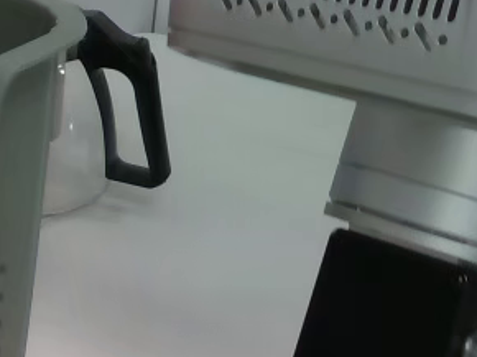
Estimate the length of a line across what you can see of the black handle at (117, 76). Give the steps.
Actual span ~ 11.6 cm
Edge pixels: (97, 10), (152, 187)
Apparent span = sqrt((152 - 97)**2 + (187 - 10)**2) = 185 px
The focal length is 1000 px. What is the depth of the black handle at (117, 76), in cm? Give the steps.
Depth = focal length * actual span / apparent span = 1000 * 11.6 / 185 = 62.7 cm
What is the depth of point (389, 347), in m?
0.264
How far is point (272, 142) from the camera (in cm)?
76.1
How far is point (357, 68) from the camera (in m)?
0.260
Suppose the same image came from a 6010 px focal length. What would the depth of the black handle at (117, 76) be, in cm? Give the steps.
Depth = focal length * actual span / apparent span = 6010 * 11.6 / 185 = 376.8 cm
